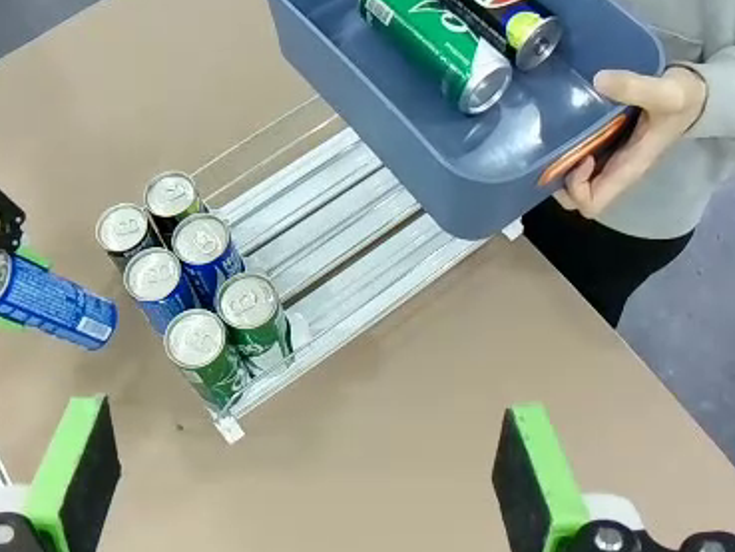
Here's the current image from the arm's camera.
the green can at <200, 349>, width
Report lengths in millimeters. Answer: 47mm
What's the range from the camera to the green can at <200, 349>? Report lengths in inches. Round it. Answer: 23in
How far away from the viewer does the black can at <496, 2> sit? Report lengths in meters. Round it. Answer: 0.53m
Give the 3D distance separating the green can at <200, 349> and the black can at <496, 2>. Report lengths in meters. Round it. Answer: 0.37m
